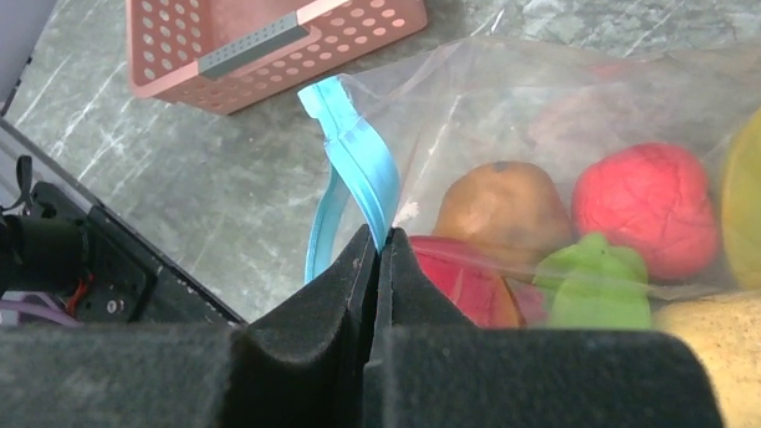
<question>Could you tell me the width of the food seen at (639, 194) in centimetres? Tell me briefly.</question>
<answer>Looks like 5.7 cm.</answer>
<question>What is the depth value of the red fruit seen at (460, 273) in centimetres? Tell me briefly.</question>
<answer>Depth: 23.8 cm.</answer>
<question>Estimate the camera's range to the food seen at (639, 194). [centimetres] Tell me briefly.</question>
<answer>Roughly 23.9 cm from the viewpoint.</answer>
